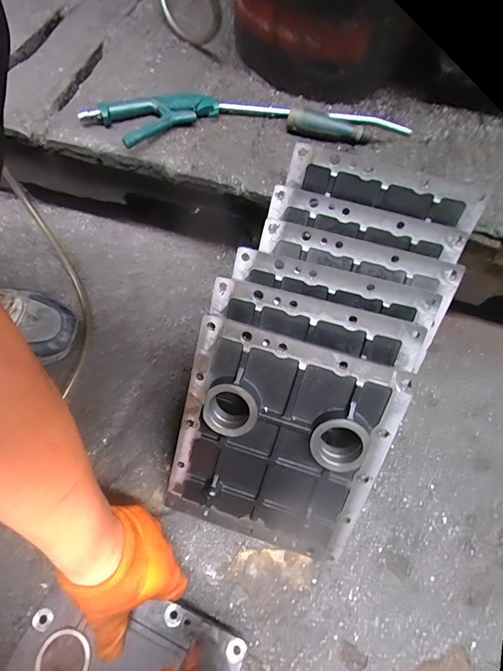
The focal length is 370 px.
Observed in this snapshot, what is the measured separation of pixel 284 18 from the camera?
437mm

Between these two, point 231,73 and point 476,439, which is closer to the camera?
point 476,439

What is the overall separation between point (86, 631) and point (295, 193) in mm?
507

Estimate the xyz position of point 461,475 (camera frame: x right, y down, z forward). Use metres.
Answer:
(0.271, 0.181, 0.477)

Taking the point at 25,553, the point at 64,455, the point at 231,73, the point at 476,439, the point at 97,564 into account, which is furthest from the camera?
the point at 231,73

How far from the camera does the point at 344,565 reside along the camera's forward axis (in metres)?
0.433

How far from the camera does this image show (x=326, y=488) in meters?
0.393

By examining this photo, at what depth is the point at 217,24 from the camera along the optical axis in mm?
523

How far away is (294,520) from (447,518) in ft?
0.654

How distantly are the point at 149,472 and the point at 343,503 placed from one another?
0.238 m

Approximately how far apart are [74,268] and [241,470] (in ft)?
1.279

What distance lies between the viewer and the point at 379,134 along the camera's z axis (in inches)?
18.70

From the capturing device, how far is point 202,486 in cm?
42.6

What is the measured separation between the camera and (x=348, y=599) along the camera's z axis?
42.2 cm

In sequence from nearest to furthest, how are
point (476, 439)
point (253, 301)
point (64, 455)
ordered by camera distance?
point (64, 455)
point (253, 301)
point (476, 439)

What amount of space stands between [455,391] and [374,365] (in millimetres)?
212

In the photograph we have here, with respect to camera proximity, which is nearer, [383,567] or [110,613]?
[110,613]

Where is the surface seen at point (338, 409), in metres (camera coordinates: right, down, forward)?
(0.084, 0.072, 0.357)

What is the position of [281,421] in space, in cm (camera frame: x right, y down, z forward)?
(3.0, 8.7, 37.5)

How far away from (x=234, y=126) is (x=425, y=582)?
61.1cm

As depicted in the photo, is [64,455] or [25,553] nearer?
[64,455]

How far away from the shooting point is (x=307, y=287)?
15.17 inches

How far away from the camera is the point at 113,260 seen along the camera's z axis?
59.0 centimetres
